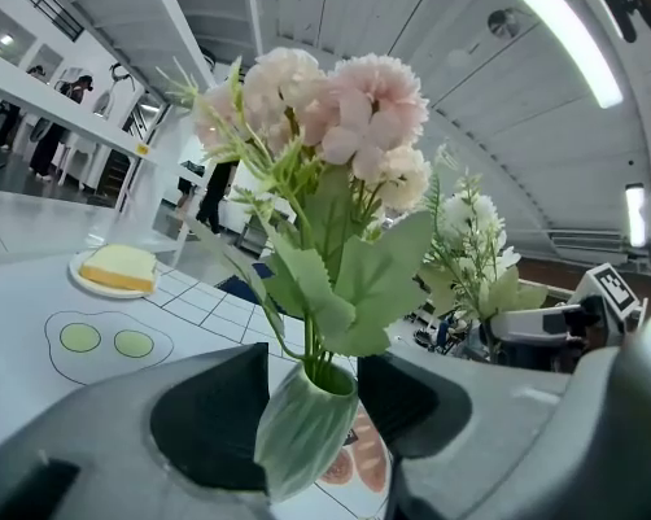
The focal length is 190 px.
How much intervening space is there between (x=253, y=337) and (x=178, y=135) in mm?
1554

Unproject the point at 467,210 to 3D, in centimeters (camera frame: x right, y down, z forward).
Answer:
(17.5, -5.8, 20.7)

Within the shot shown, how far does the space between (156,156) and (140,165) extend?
80.1 centimetres

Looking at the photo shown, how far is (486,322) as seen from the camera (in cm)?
16.3

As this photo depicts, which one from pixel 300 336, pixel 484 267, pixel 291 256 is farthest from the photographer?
pixel 300 336

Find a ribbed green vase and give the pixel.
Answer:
(304, 427)

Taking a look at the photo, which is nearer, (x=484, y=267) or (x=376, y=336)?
(x=376, y=336)

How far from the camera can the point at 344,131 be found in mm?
90

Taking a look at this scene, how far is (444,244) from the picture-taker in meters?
0.226

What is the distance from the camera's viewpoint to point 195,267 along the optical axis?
8.253ft

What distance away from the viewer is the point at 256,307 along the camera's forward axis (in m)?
0.397

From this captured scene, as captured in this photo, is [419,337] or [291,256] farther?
[419,337]

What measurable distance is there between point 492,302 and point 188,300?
17.48 inches

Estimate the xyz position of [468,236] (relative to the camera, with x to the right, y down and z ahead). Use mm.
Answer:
(178, -27, 213)

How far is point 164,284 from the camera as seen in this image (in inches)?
12.12

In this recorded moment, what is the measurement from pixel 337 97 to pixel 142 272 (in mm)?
340

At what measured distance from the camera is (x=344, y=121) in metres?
0.087

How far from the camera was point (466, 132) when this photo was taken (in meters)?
1.838
